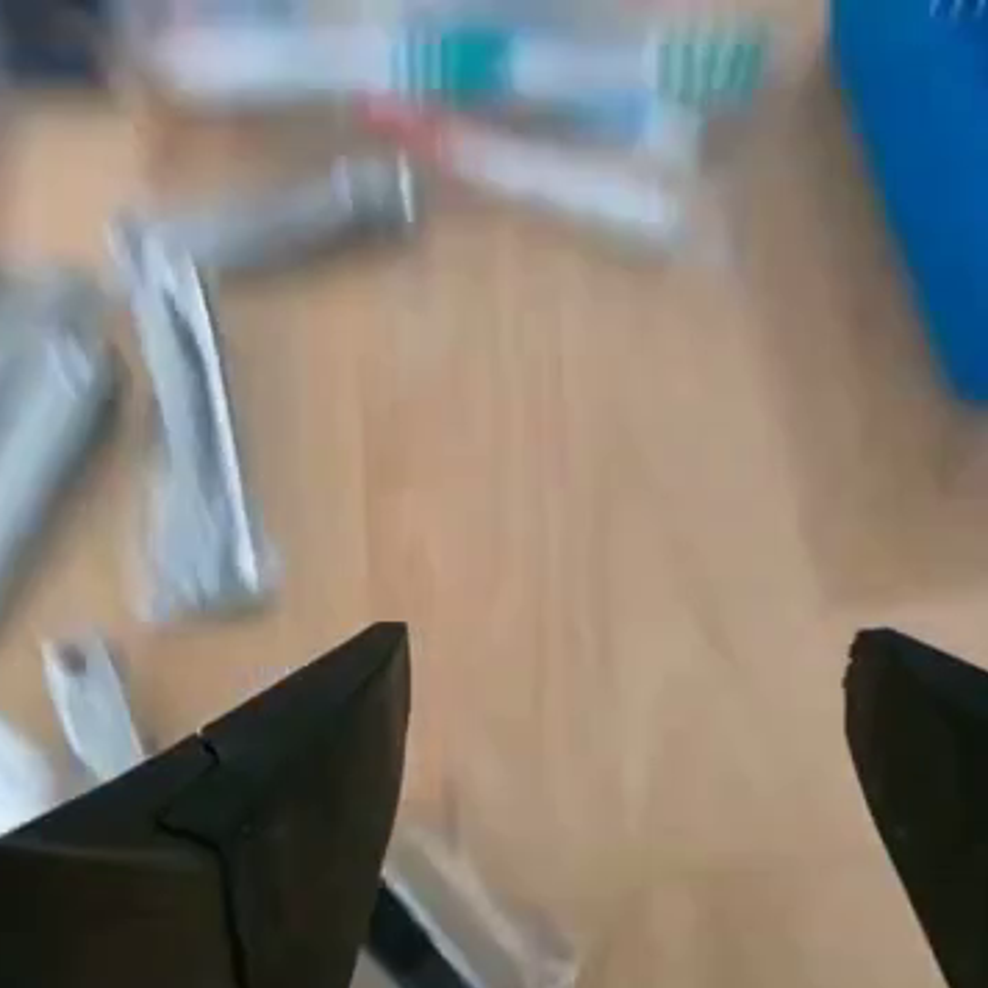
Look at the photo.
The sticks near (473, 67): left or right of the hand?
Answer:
left
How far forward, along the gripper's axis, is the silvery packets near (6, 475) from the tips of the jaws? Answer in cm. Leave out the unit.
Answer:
8.9
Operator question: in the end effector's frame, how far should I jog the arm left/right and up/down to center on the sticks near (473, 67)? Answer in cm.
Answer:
left: 2.7, up: 8.0
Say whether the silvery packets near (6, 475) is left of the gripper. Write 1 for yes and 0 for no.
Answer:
1
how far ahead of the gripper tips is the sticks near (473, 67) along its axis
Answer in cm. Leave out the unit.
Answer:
15.6
